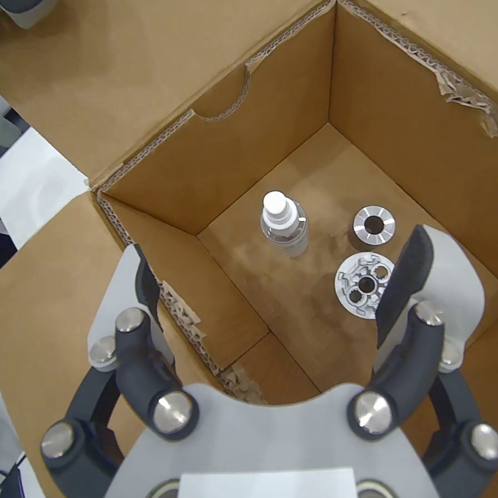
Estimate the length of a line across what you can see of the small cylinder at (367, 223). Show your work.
Real size ≈ 3.7 cm
Edge pixels: (360, 210), (380, 245)
Size in the image = sqrt((380 - 360)^2 + (245 - 210)^2) = 40 px
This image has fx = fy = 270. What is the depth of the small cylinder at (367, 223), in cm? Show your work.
Depth = focal length * real size / size in the image = 270 * 3.7 / 40 = 25.0 cm
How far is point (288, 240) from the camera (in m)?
0.217
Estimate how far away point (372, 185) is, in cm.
31.1
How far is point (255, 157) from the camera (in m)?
0.285
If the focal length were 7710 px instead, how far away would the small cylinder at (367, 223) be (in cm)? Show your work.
Depth = focal length * real size / size in the image = 7710 * 3.7 / 40 = 713.2 cm
